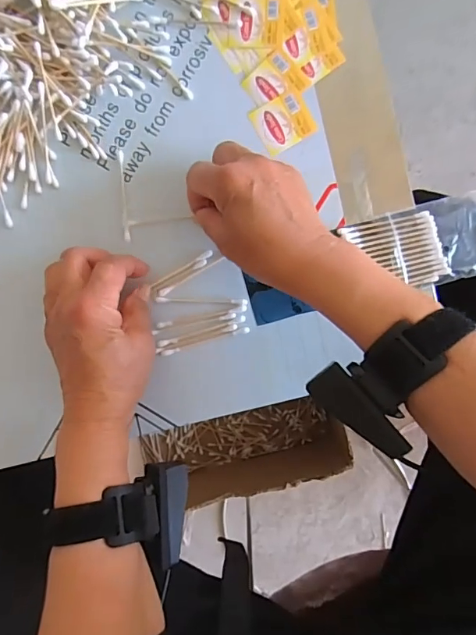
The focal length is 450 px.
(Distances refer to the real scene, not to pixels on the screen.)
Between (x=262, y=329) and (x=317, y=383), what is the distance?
0.278 feet

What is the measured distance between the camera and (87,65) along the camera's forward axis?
34.8 cm

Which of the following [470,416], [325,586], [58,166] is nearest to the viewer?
[470,416]

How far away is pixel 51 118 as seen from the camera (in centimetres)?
34.9

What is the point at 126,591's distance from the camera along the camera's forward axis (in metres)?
0.267

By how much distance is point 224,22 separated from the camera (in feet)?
1.170

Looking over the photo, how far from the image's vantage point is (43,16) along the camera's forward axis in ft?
1.119

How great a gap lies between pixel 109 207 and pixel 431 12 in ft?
2.574

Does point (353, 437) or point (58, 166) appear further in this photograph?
point (353, 437)

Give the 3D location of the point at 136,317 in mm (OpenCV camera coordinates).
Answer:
(-73, 0, 326)

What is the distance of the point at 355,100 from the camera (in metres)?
0.354

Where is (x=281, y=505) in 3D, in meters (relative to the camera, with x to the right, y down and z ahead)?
(0.080, 0.349, 0.831)

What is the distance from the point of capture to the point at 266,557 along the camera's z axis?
2.680 feet

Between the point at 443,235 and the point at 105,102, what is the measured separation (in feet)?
0.948

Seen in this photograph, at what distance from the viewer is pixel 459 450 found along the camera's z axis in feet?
0.818

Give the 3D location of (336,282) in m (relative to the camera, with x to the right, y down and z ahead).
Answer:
(0.060, -0.021, 0.273)

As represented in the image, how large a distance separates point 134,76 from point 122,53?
0.061 feet

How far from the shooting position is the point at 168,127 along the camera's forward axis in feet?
1.188

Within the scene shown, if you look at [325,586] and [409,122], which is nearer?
[325,586]

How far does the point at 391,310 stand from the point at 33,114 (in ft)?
0.993

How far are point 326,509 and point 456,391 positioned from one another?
2.178 feet

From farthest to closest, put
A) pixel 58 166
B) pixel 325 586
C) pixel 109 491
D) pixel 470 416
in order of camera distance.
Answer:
pixel 325 586 > pixel 58 166 > pixel 109 491 > pixel 470 416

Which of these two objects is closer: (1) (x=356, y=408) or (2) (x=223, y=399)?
(1) (x=356, y=408)
